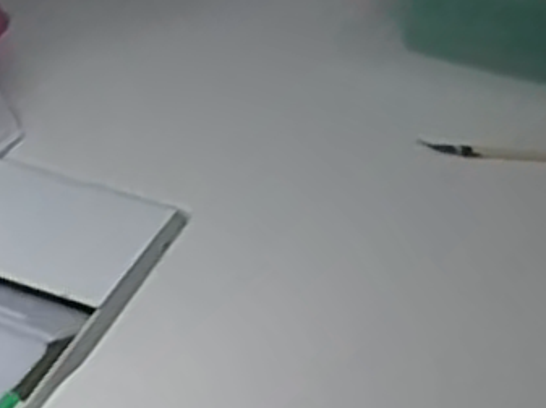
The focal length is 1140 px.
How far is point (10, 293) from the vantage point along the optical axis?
1.907 feet

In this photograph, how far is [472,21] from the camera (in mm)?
661

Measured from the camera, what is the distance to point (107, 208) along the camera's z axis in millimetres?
630

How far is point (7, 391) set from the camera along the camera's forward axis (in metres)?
0.527

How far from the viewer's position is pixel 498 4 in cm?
63.8

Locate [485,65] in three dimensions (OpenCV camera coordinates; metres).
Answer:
(0.129, -0.084, 0.684)

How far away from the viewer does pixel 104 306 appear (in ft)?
1.877

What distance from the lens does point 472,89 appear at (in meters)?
0.694

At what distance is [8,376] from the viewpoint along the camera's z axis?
1.747 feet

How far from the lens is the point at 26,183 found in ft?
2.160
